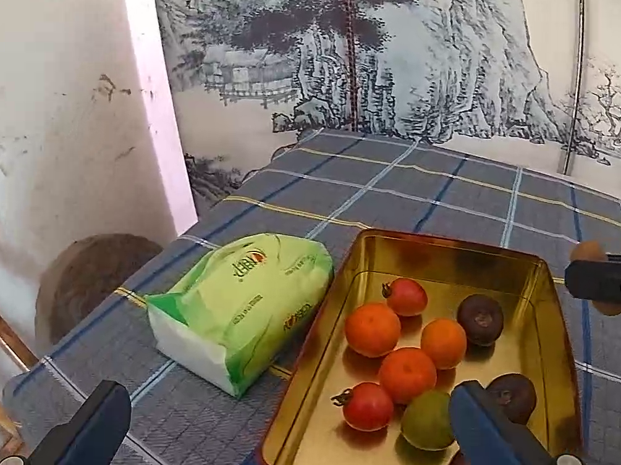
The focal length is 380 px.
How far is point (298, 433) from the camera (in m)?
0.228
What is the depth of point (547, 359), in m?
0.233
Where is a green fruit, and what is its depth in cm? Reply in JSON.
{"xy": [427, 430], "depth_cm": 19.7}
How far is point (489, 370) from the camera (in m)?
0.257
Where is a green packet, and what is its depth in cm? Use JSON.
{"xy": [224, 321], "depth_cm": 24.7}
